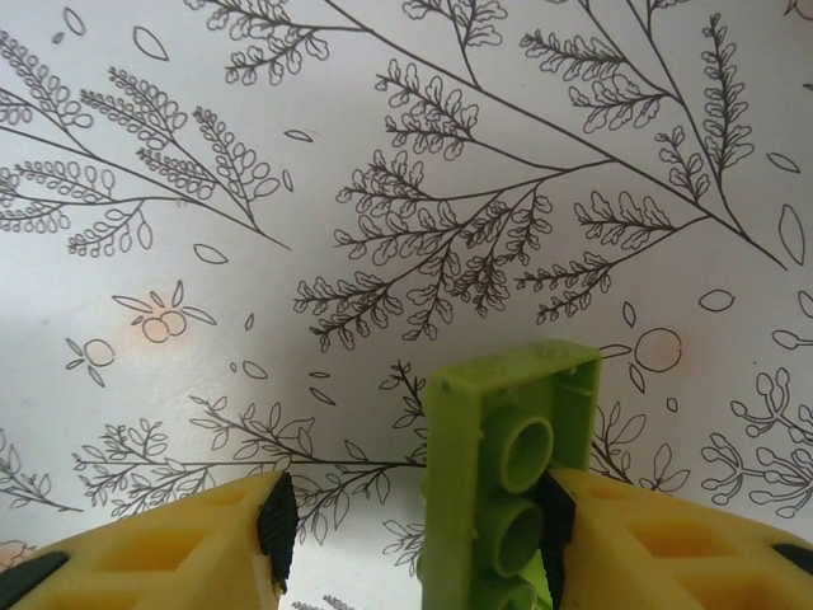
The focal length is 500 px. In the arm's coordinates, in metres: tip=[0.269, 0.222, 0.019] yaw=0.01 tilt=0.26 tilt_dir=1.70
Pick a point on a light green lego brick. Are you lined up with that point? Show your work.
Light green lego brick: pixel (510, 413)
Going straight down, the gripper lands at: (416, 493)
Offset right in the image ≈ 0.016 m
Offset up in the image ≈ 0.019 m
Image right, in the arm's axes = (cos(yaw), sin(yaw)) = (cos(0.01), sin(0.01)) = (1.000, 0.010)
Image up, in the arm's axes = (-sin(yaw), cos(yaw)) = (-0.010, 1.000)
Move = offset right × image right + offset up × image up = 0.016 × (1.000, 0.010) + 0.019 × (-0.010, 1.000) = (0.016, 0.019) m
New position = tip + move = (0.269, 0.222) + (0.016, 0.019) = (0.285, 0.241) m
Distance to move = √(0.016² + 0.019²) = 0.025 m
Lined up (within 0.02 m)? 0.025 ≥ 0.02, so no
